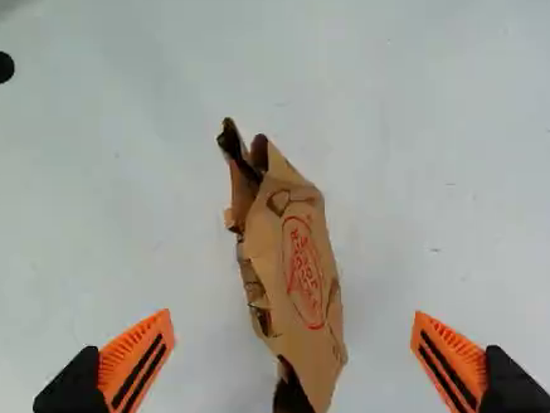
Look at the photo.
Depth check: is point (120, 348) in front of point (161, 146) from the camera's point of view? yes
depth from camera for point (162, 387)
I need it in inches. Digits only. 22.9
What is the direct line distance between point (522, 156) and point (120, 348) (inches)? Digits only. 34.4
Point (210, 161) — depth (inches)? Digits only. 26.7
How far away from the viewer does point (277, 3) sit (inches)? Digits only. 29.7
